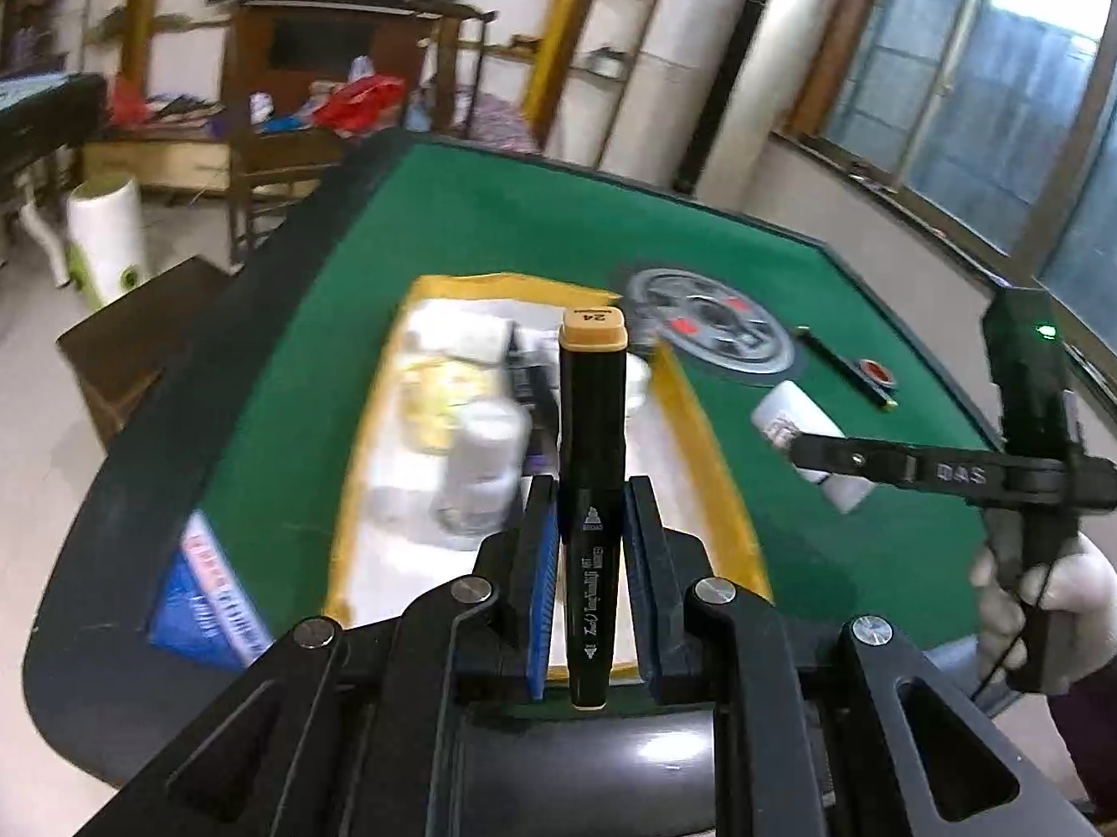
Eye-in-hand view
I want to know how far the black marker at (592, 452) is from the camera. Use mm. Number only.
101
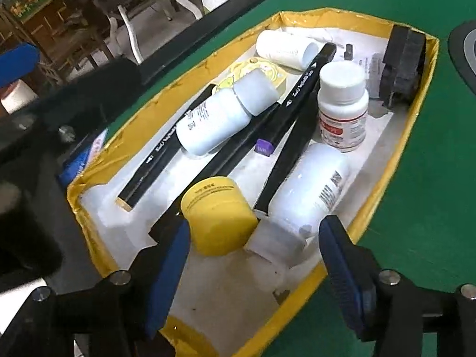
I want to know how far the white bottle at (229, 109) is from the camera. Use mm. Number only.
205
